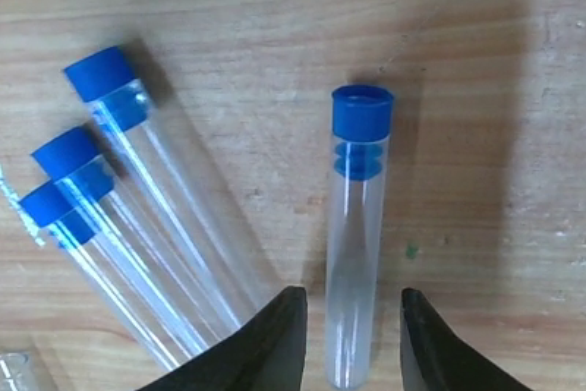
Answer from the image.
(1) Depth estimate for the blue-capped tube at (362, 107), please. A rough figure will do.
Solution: 12 centimeters
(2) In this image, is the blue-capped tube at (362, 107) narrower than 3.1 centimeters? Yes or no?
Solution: yes
